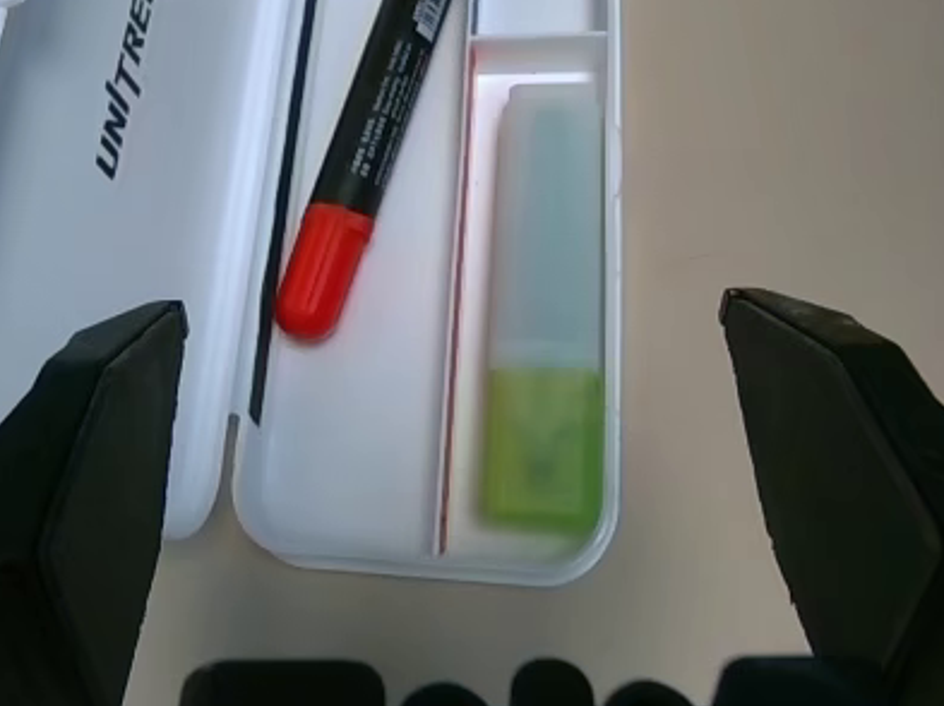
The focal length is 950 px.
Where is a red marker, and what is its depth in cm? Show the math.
Location: (390, 75)
Opposite edges: (339, 117), (401, 138)
Span in the image = sqrt((401 - 339)^2 + (138 - 117)^2) = 65 px
True span: about 1.7 cm
Depth = focal length * true span / span in the image = 950 * 1.7 / 65 = 24.8 cm
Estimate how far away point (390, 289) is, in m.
0.238
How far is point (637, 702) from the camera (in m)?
0.064
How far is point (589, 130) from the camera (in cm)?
24.5
